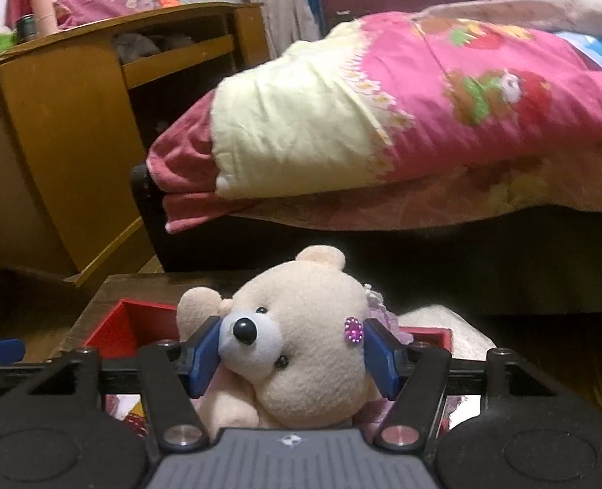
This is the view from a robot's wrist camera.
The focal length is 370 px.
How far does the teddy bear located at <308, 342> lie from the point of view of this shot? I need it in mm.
132
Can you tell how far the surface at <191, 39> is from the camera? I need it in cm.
107.8
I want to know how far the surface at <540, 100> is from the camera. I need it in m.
0.265
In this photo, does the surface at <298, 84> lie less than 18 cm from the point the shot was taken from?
no
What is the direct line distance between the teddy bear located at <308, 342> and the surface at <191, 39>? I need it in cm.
125.1
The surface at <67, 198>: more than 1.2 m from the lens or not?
no
